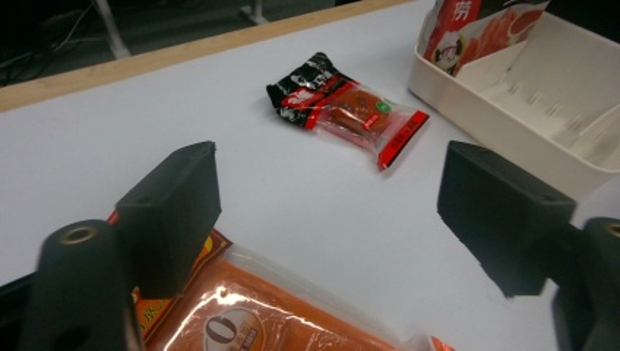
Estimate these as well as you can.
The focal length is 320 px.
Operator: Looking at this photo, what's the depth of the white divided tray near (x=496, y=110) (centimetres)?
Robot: Approximately 29.8cm.
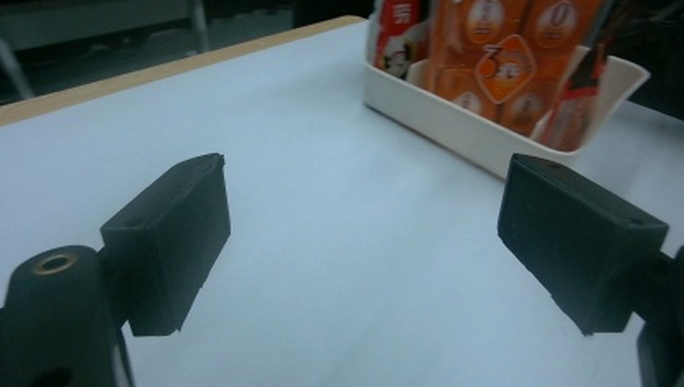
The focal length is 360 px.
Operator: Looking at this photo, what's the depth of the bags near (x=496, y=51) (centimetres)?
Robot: Approximately 31.9cm.
